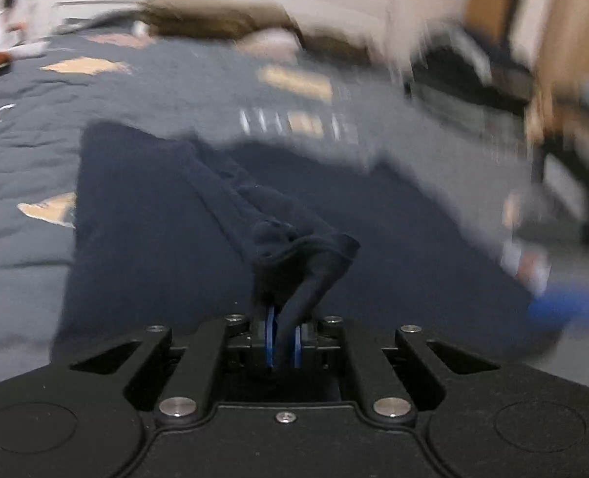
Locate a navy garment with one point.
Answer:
(159, 233)

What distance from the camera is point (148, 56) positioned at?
0.873 metres

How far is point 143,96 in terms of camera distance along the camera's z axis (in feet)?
1.775

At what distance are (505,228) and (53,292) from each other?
486 millimetres

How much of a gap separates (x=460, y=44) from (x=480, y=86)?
0.481 ft

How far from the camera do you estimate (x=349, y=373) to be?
0.082 metres

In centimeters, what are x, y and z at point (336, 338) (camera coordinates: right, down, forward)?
(1.3, 3.0, 10.8)

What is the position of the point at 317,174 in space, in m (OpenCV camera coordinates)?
(0.024, -0.066, 0.376)

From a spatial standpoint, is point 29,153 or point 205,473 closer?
point 205,473

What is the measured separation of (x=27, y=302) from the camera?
178mm

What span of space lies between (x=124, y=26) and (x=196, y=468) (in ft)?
5.421

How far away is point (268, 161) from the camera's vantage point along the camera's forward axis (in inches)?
14.76

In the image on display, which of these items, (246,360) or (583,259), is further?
(583,259)

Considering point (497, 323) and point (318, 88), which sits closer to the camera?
point (497, 323)

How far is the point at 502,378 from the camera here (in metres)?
0.066

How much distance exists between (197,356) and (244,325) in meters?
0.031

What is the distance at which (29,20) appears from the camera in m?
1.215

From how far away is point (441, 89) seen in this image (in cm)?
90.0
